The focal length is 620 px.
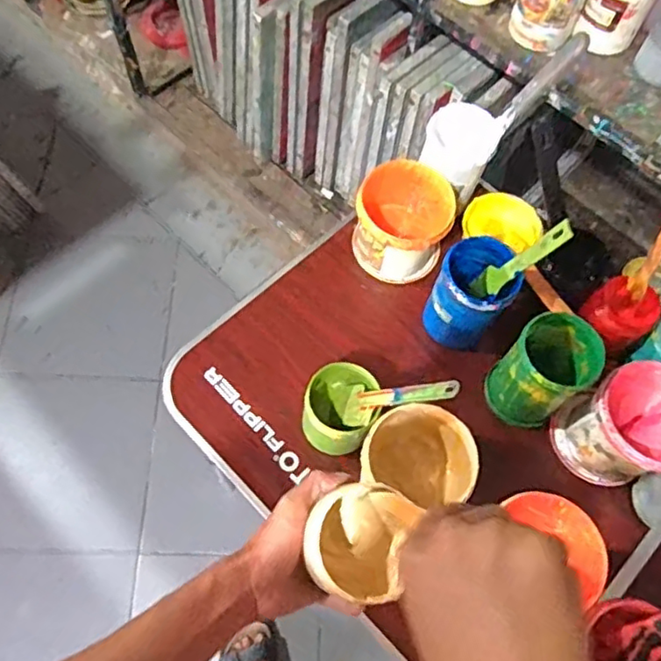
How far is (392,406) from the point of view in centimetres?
70.5

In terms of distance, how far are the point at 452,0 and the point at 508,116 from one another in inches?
14.27

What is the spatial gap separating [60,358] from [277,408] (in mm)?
938

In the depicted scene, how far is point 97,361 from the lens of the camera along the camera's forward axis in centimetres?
156.2

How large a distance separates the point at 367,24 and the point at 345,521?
1054mm

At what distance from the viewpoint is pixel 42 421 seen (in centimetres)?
148.7

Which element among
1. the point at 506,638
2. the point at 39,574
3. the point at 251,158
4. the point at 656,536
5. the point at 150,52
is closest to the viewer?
the point at 506,638

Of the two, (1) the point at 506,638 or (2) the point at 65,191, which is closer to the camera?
(1) the point at 506,638

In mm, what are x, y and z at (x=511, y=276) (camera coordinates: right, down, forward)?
(225, -67, 776)

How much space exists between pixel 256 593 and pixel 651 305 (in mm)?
618

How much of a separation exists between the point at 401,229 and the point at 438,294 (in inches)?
6.21

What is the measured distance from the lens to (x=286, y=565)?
500 mm

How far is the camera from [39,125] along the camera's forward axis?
1.853 meters

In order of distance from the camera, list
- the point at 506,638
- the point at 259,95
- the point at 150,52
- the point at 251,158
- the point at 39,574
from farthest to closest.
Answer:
the point at 150,52 > the point at 251,158 > the point at 259,95 > the point at 39,574 > the point at 506,638

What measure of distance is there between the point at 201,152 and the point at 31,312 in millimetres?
634

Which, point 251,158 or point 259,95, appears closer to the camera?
point 259,95

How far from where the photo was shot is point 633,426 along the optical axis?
76.8 centimetres

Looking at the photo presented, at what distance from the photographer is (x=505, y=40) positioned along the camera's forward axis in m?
1.021

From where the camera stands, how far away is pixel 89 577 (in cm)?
136.1

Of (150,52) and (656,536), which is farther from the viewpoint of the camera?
(150,52)

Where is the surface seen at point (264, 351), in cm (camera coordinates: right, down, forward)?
(-9.2, 2.9, 86.7)

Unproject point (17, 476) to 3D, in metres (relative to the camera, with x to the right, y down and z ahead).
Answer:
(-0.717, 0.335, 1.429)

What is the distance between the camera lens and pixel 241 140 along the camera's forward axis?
1.703 meters
